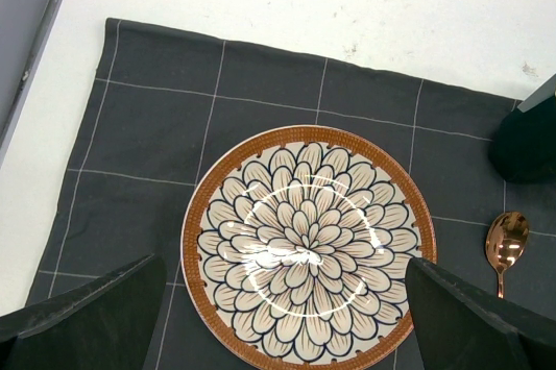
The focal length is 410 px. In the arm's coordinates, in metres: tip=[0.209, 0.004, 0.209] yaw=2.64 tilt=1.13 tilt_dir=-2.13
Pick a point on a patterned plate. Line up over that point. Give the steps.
Patterned plate: pixel (306, 222)
Where the gripper would land: (263, 293)
Offset right in the image: about 0.036 m
Offset up in the image: about 0.062 m
Image right, in the arm's axes = (cos(yaw), sin(yaw)) = (cos(2.64), sin(2.64)) = (-0.877, 0.481)
Image up, in the arm's axes = (-sin(yaw), cos(yaw)) = (-0.481, -0.877)
Move = offset right * image right + offset up * image up = 0.036 * (-0.877, 0.481) + 0.062 * (-0.481, -0.877) = (-0.061, -0.037) m
New position = tip + move = (0.209, 0.004) + (-0.061, -0.037) = (0.148, -0.033) m
Distance to move = sqrt((-0.061)^2 + (-0.037)^2) = 0.071 m
Lined up already (within 0.02 m)? 0.071 >= 0.02, so no
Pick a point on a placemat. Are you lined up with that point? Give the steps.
Placemat: pixel (177, 96)
Where the gripper would land: (263, 293)
Offset right in the image: about -0.084 m
Offset up in the image: about 0.178 m
Image right, in the arm's axes = (cos(yaw), sin(yaw)) = (cos(2.64), sin(2.64)) = (-0.877, 0.481)
Image up, in the arm's axes = (-sin(yaw), cos(yaw)) = (-0.481, -0.877)
Move = offset right * image right + offset up * image up = -0.084 * (-0.877, 0.481) + 0.178 * (-0.481, -0.877) = (-0.012, -0.197) m
New position = tip + move = (0.209, 0.004) + (-0.012, -0.197) = (0.197, -0.193) m
Distance to move = sqrt((-0.012)^2 + (-0.197)^2) = 0.197 m
Lined up (within 0.02 m)? 0.197 >= 0.02, so no
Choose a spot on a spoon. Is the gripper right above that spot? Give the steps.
Spoon: pixel (509, 229)
Where the gripper would land: (263, 293)
Offset right in the image: about 0.216 m
Offset up in the image: about 0.058 m
Image right, in the arm's axes = (cos(yaw), sin(yaw)) = (cos(2.64), sin(2.64)) = (-0.877, 0.481)
Image up, in the arm's axes = (-sin(yaw), cos(yaw)) = (-0.481, -0.877)
Move = offset right * image right + offset up * image up = 0.216 * (-0.877, 0.481) + 0.058 * (-0.481, -0.877) = (-0.217, 0.053) m
New position = tip + move = (0.209, 0.004) + (-0.217, 0.053) = (-0.008, 0.057) m
Distance to move = sqrt((-0.217)^2 + 0.053^2) = 0.223 m
Lined up (within 0.02 m)? 0.223 >= 0.02, so no
